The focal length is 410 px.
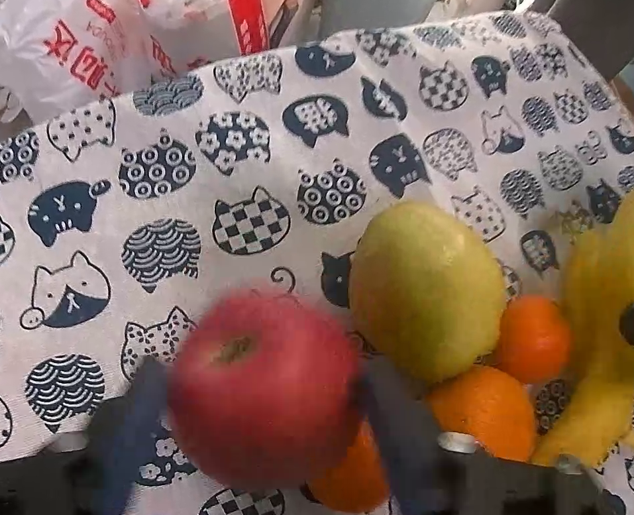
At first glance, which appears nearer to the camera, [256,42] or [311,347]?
[311,347]

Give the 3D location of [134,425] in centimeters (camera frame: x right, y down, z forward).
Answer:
(-4.0, 3.8, 7.9)

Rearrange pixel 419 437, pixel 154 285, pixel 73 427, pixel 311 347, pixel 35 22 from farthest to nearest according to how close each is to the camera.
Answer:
1. pixel 35 22
2. pixel 154 285
3. pixel 73 427
4. pixel 311 347
5. pixel 419 437

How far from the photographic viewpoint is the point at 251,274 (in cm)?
20.1

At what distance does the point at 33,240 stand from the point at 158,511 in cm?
14.7

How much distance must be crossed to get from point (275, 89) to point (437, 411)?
0.192m

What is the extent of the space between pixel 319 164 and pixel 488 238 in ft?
0.375

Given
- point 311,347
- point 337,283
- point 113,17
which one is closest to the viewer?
point 311,347

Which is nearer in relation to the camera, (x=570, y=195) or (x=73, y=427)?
(x=73, y=427)

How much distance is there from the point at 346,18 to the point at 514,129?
1.686 ft

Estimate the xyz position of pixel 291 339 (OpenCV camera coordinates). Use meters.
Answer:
(-0.007, 0.023, 0.112)

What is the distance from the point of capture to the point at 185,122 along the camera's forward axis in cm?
20.0

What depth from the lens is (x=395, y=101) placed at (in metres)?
0.250

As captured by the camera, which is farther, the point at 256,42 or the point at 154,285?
the point at 256,42

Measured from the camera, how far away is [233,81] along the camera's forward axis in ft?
0.713

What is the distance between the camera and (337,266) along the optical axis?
0.214m

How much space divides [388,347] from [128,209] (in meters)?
0.144

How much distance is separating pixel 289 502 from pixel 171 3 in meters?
0.534

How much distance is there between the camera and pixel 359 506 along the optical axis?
0.142 m

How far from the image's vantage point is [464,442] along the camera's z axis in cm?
7.7

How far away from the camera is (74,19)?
1.407 feet

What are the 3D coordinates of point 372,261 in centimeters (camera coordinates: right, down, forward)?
(2.5, 0.2, 17.8)

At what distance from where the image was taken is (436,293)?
0.160 meters
